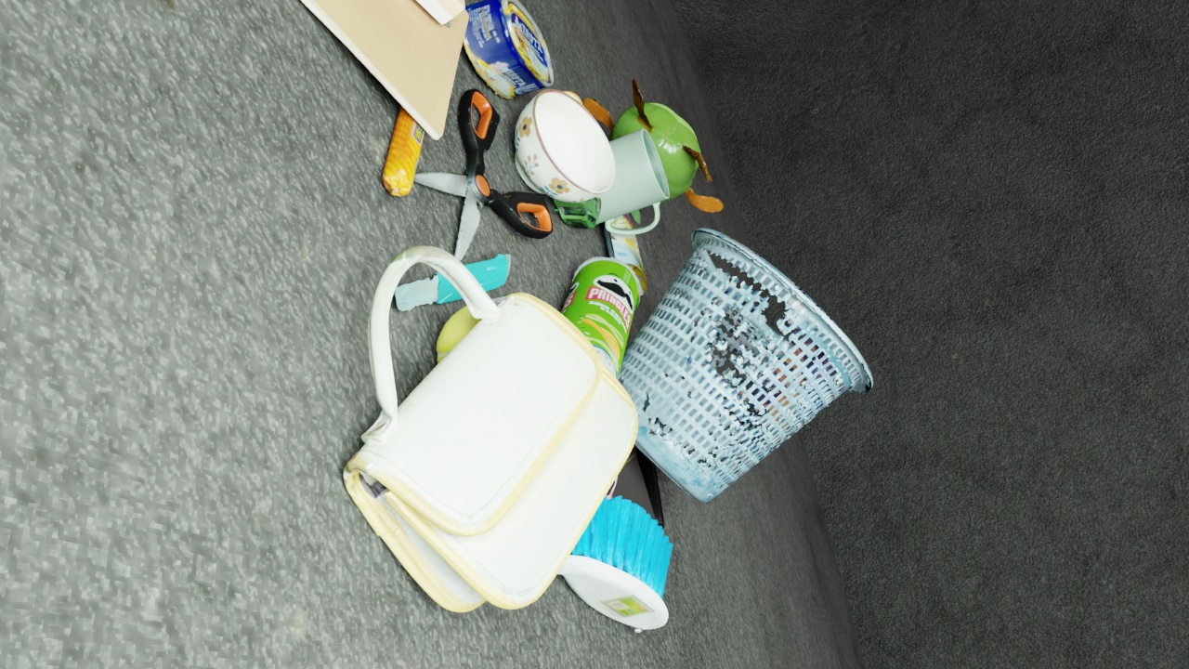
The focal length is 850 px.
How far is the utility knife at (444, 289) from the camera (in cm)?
61.4
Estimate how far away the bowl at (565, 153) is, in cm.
84.4
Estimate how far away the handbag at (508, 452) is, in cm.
46.9
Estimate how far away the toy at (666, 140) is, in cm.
109.5
